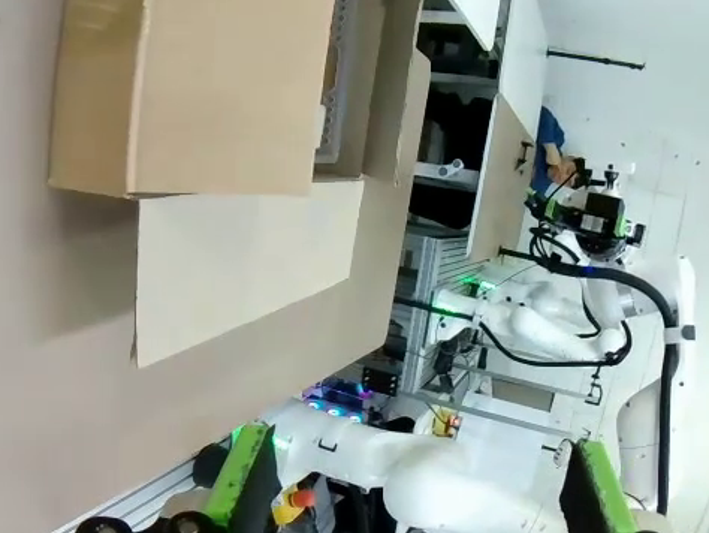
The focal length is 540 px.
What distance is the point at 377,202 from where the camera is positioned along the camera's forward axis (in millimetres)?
952

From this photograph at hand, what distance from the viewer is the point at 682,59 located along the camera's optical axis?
9.836 ft

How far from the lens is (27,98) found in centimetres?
33.9

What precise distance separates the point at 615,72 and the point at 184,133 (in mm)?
3653

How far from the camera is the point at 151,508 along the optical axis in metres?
0.73

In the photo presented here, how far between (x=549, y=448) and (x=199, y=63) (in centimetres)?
221.8

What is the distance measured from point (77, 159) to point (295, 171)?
0.556 ft

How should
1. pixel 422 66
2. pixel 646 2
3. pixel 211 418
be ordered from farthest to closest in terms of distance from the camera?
pixel 646 2 → pixel 422 66 → pixel 211 418

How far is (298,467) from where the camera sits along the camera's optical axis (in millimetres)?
946

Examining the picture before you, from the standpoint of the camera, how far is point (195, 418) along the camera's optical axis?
23.60 inches

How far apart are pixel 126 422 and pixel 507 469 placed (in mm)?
1912

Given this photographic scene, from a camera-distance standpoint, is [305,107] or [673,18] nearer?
[305,107]

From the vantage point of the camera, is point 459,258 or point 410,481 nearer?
point 410,481

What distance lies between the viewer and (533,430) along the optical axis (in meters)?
2.12

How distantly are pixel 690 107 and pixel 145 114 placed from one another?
146.26 inches

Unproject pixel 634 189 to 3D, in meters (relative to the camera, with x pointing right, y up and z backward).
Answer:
(1.855, 0.543, -3.273)

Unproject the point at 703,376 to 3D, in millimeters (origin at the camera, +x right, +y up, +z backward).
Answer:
(2415, -724, -3167)

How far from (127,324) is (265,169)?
0.676 feet

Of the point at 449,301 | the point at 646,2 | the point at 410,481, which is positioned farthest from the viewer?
the point at 646,2

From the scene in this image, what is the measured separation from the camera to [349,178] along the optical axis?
0.61m

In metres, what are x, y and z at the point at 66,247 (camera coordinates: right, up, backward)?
(-0.235, 0.019, -0.403)

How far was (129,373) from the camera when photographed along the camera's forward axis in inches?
19.40

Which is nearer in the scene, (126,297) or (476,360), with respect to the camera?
(126,297)
